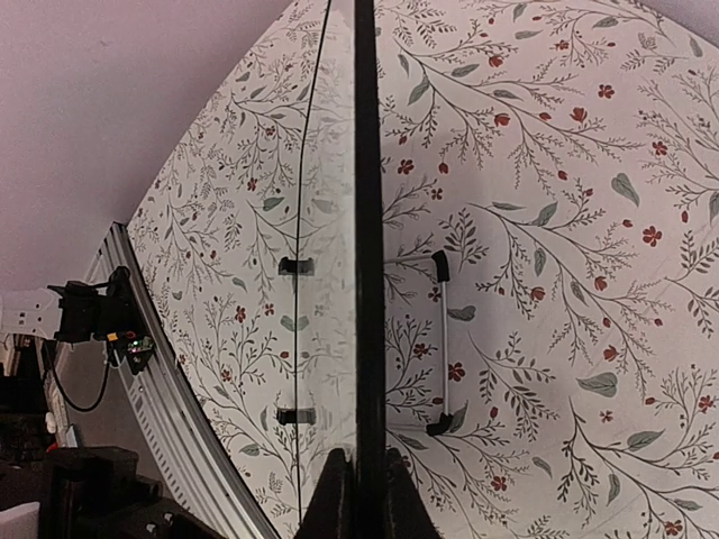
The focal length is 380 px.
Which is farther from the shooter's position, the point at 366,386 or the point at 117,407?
the point at 117,407

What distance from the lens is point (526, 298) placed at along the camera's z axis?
290 millimetres

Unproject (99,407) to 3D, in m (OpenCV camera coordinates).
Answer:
(-0.497, 0.264, 0.577)

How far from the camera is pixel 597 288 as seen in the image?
26.3 cm

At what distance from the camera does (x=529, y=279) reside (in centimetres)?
29.1

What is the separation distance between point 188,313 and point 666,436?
54.5 centimetres

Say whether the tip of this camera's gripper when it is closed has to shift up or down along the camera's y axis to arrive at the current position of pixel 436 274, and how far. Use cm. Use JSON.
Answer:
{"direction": "up", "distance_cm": 4.6}

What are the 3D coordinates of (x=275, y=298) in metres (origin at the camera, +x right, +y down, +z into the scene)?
(-0.093, 0.033, 0.410)

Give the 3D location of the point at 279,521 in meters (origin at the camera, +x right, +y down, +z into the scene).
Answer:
(-0.091, 0.281, 0.354)

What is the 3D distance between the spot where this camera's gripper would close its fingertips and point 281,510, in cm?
34.9

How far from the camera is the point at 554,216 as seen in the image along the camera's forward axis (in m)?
0.289

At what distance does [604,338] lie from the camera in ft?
0.829

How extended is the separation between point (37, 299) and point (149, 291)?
0.187 m

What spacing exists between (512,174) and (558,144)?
52 mm

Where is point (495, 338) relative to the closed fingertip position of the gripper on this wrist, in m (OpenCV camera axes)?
(0.108, 0.005, 0.202)

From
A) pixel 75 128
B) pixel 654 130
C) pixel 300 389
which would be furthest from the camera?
pixel 75 128

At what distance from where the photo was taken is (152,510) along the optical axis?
4.75 inches

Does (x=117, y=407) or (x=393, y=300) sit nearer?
(x=393, y=300)

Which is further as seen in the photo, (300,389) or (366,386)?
(300,389)

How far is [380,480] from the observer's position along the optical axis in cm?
6.9

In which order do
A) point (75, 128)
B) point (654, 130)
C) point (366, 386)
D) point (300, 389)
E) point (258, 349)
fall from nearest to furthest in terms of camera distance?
point (366, 386) < point (654, 130) < point (300, 389) < point (258, 349) < point (75, 128)

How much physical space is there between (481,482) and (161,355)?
1.469 ft

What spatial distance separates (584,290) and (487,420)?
131 millimetres

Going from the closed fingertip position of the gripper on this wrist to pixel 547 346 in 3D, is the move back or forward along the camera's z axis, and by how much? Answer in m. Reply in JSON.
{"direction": "forward", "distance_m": 0.181}

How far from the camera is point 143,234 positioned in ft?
1.905

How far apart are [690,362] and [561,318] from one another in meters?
0.118

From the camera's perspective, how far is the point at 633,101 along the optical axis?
10.46 inches
